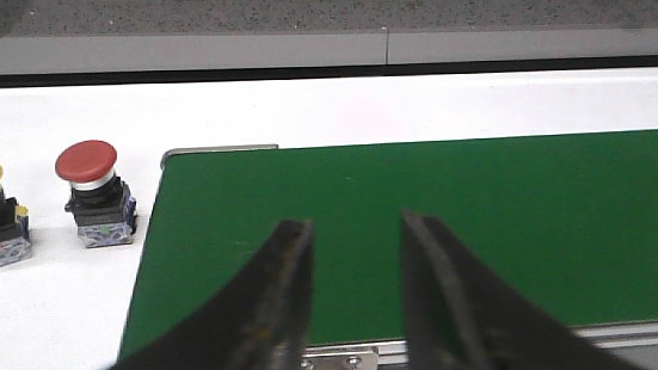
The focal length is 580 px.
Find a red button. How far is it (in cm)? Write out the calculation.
Pixel: (84, 161)
Endpoints: (56, 161), (115, 161)
Size in pixels = 115 - 56 = 59 px
Real size: about 3.8 cm
Depth = focal length * real size / size in pixels = 580 * 3.8 / 59 = 37.4 cm
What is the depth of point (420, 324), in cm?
9.9
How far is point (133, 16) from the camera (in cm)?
54.1
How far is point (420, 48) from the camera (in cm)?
58.7
